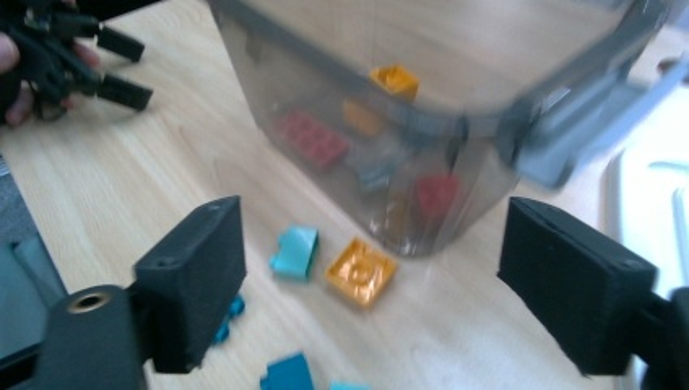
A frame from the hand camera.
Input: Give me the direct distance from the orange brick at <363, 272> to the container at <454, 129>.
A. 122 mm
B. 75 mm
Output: A
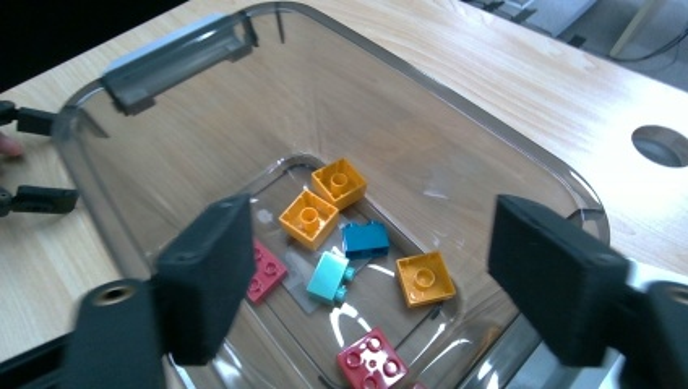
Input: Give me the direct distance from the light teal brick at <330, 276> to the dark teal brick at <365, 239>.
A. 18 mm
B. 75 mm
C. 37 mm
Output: C
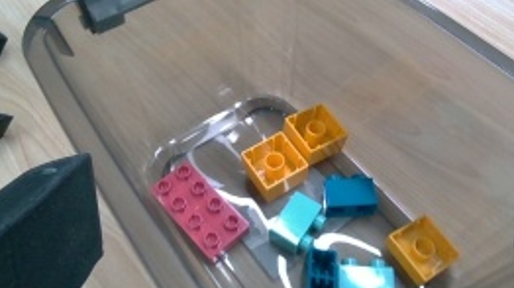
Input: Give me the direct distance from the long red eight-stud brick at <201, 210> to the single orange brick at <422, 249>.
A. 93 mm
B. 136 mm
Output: B
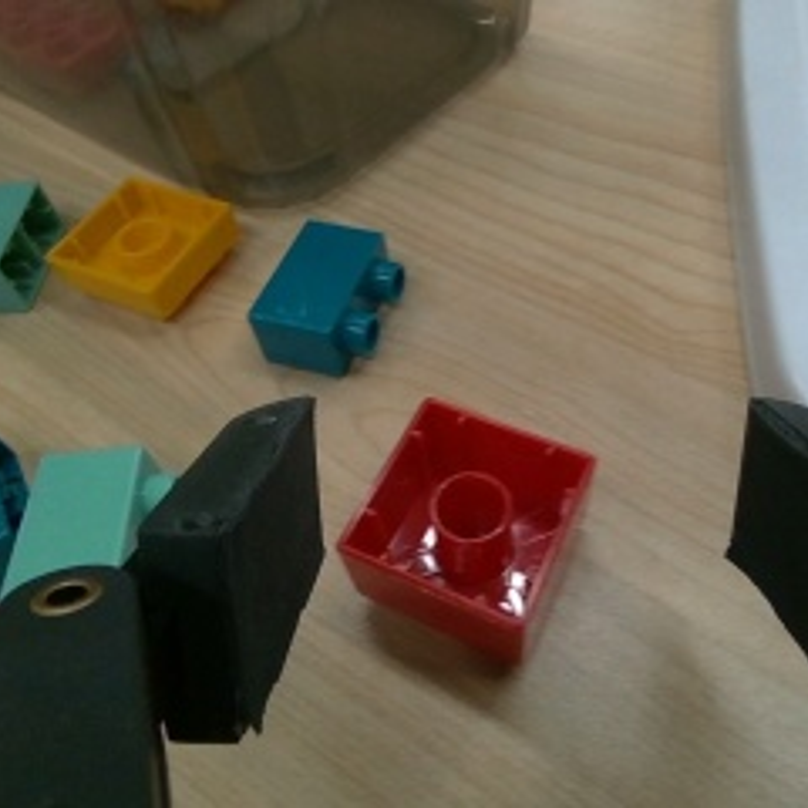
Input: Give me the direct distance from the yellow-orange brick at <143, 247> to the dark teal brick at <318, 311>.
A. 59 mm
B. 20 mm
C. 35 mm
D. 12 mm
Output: A
